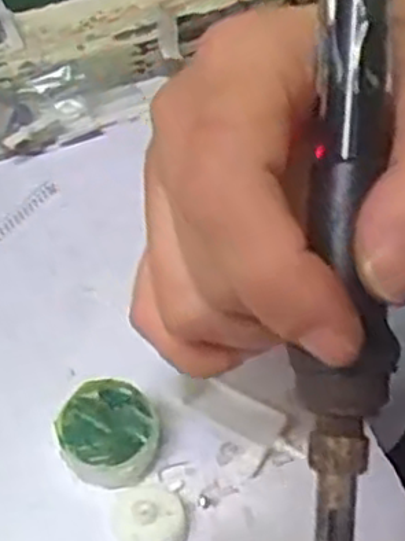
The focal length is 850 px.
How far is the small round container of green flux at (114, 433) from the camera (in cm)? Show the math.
Opposite edges: (108, 378), (108, 489)
True span ≈ 3.7 cm
Span in pixels = 489 - 378 = 111 px
Distance from the camera = focal length · true span / span in pixels = 850 · 3.7 / 111 = 28.3 cm
